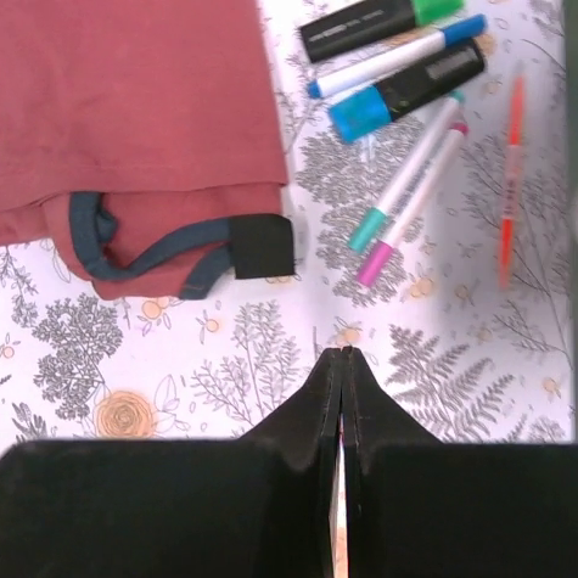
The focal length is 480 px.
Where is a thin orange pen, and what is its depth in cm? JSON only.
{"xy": [512, 164], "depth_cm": 31.3}
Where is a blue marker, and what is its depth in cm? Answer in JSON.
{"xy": [375, 67], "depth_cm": 30.7}
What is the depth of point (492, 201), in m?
0.320
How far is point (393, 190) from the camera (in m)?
0.310
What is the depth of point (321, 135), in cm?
31.7
